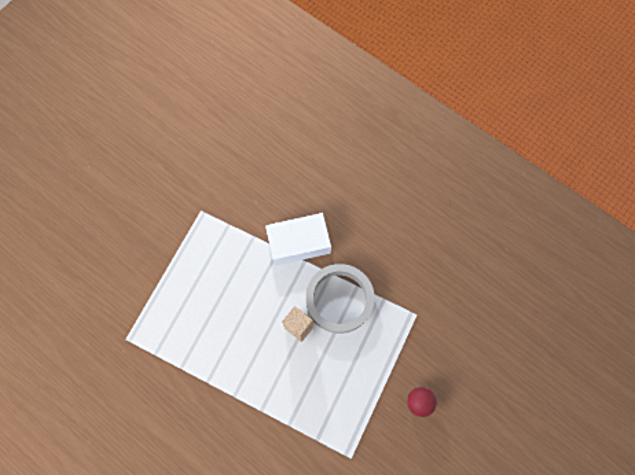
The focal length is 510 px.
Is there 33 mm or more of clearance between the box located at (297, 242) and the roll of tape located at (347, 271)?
no

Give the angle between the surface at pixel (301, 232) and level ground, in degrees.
~0 deg

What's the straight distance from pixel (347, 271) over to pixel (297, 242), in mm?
~82 mm

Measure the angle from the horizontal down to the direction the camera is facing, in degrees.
~72 deg

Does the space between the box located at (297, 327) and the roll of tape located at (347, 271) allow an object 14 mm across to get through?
no

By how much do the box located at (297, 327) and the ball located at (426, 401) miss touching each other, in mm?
~159 mm

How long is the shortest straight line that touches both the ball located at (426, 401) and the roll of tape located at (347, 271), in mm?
~112 mm

